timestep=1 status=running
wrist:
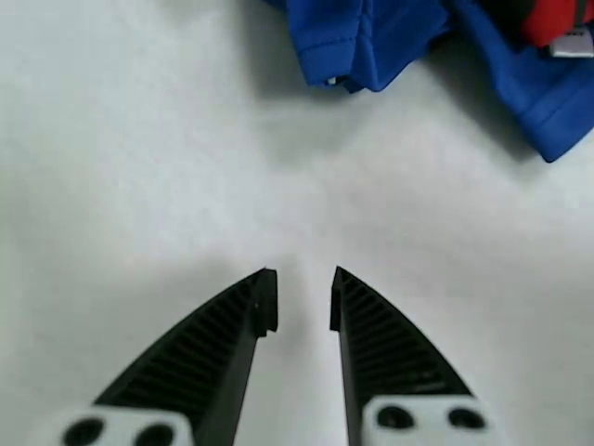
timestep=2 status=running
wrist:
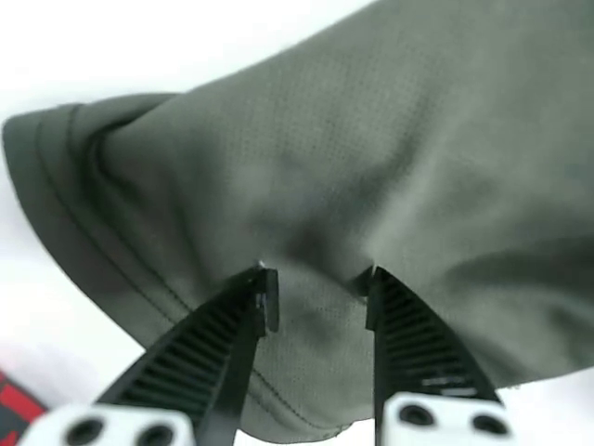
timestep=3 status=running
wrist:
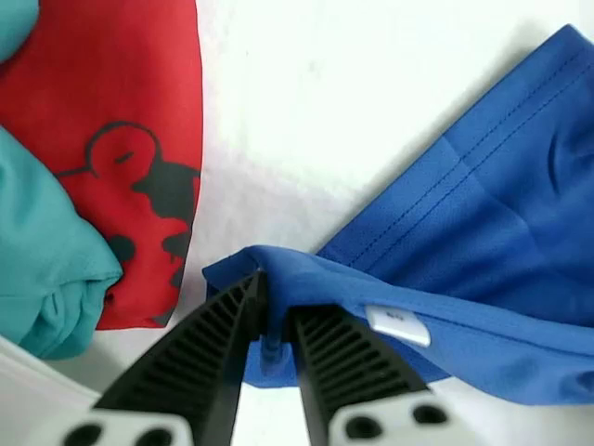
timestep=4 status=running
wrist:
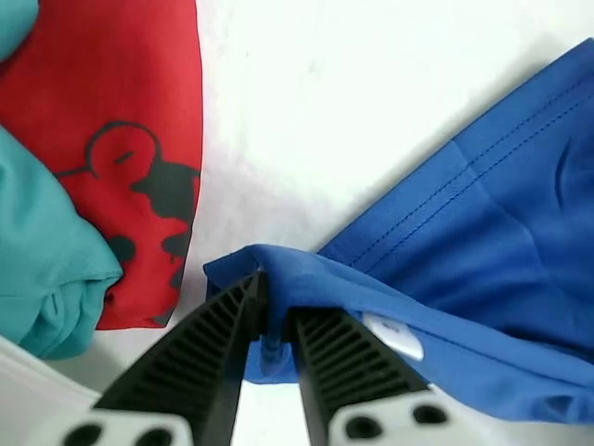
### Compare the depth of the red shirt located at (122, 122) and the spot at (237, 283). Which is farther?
The red shirt located at (122, 122)

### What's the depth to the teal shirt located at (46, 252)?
13.0 cm

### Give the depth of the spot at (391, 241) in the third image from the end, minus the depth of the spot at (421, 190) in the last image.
-4.6 cm

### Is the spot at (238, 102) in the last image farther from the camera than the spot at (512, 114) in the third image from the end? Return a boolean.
True

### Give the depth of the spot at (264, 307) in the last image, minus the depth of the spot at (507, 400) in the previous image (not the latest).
-5.7 cm

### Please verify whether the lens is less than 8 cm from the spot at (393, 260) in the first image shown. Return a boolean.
False

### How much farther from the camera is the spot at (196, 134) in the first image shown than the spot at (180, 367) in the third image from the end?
8.1 cm

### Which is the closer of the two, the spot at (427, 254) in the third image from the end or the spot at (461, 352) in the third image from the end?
The spot at (461, 352) in the third image from the end

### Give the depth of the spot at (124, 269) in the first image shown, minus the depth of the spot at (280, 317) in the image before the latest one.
4.7 cm

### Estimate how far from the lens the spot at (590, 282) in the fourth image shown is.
16.6 cm

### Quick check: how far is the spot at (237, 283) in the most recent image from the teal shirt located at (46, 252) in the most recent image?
6.1 cm

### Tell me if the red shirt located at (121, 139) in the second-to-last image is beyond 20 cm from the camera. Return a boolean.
False

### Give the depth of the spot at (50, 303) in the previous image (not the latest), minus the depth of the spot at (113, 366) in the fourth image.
-3.2 cm

